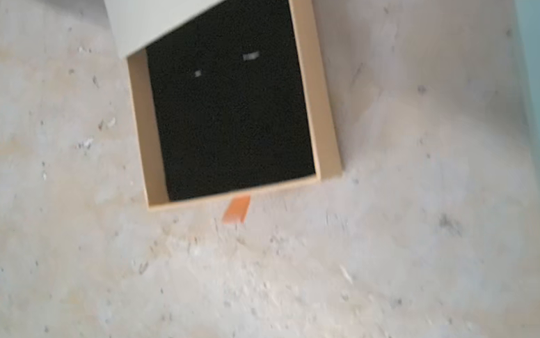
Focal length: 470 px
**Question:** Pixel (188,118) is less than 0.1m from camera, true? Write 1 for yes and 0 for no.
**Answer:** 0

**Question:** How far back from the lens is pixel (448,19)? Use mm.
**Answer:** 191mm

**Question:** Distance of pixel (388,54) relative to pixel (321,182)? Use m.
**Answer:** 0.062m

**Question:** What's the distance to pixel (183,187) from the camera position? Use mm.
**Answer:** 223mm

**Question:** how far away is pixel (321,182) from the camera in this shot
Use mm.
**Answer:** 220mm

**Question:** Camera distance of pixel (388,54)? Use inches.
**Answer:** 8.0in

